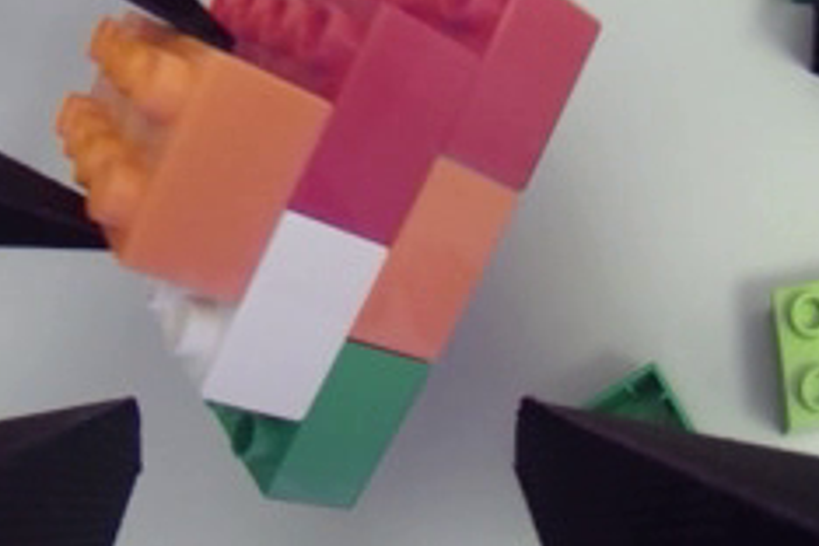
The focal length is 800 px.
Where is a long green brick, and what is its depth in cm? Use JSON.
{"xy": [313, 460], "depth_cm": 12.8}
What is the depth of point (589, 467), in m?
0.098
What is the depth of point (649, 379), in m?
0.164
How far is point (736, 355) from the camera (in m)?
0.169
